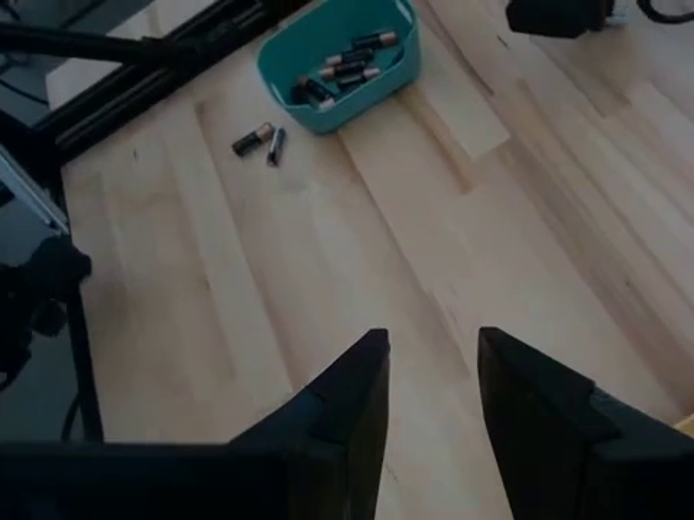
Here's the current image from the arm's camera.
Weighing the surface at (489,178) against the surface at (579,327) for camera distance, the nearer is the surface at (579,327).
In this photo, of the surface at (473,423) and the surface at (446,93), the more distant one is the surface at (446,93).
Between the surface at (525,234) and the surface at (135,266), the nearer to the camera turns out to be the surface at (525,234).
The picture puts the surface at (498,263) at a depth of 0.37 m.
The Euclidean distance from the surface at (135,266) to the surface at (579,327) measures 0.44 m.
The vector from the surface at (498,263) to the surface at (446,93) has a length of 0.18 m.
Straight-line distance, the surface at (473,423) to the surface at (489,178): 0.20 m.
